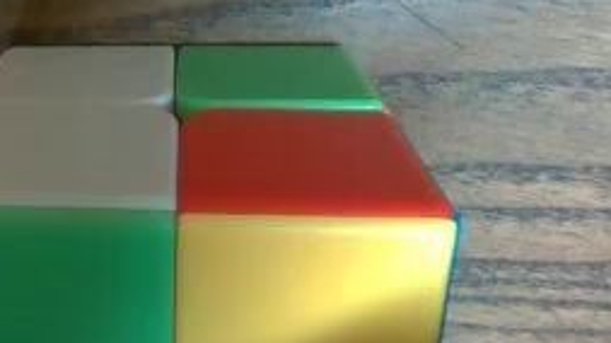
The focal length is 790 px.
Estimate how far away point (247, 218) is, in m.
0.07
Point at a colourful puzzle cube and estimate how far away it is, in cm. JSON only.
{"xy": [315, 211], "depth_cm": 6.8}
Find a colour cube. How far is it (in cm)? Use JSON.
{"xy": [165, 264], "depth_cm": 6.8}
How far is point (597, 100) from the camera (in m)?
0.12
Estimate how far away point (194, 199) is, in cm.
7.0
